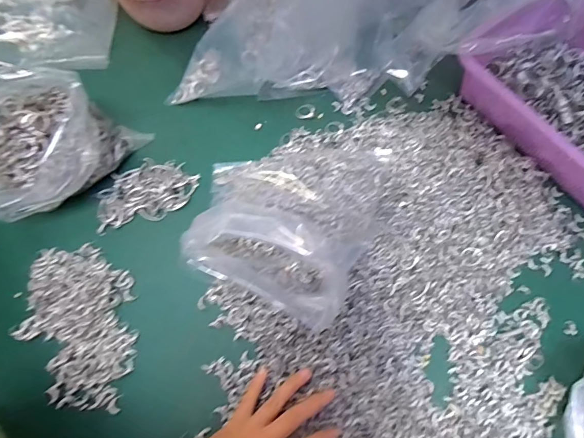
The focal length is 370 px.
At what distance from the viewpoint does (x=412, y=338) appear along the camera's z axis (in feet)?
1.28

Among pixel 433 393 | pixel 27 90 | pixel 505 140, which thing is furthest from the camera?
pixel 505 140

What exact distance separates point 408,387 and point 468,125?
1.089 ft

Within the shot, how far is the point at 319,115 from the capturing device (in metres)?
0.49

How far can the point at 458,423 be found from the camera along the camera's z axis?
1.178 feet

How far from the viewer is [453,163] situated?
1.465ft

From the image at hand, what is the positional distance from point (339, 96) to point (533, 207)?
27.9 cm

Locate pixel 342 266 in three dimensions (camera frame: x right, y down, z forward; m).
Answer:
(0.056, 0.052, 0.401)

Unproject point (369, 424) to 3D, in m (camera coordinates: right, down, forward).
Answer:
(0.075, 0.199, 0.352)

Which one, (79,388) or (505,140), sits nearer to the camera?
(79,388)

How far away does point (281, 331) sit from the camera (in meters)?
0.38

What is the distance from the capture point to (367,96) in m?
0.51

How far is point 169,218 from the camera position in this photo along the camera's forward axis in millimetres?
441

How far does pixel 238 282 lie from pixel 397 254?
0.18 metres

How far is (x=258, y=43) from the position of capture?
0.48m

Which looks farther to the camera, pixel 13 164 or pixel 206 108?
pixel 206 108

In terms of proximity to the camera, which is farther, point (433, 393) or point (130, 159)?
point (130, 159)

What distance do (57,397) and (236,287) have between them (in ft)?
0.66

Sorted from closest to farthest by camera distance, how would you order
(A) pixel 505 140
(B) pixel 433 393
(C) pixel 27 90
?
1. (B) pixel 433 393
2. (C) pixel 27 90
3. (A) pixel 505 140

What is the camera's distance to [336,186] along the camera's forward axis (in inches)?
15.67

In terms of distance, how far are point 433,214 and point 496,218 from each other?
0.247 ft

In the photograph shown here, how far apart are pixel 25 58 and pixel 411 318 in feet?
1.96

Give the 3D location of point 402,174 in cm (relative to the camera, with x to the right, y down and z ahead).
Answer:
(13.3, -5.4, 43.6)
